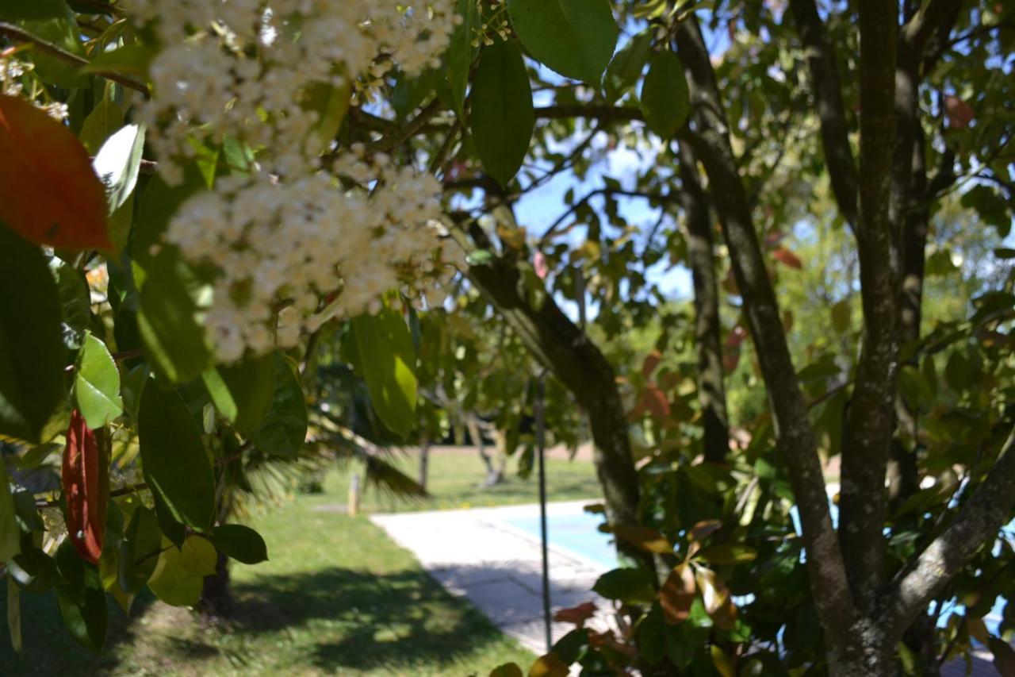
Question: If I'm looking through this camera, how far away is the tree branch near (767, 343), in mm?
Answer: 3736 millimeters

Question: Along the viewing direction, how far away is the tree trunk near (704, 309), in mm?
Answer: 4735 millimeters

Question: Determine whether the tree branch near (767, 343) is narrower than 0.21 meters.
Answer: Yes

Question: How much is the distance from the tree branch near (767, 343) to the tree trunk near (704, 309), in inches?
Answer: 39.7 inches

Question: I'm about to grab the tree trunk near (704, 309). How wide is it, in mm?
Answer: 84 millimeters

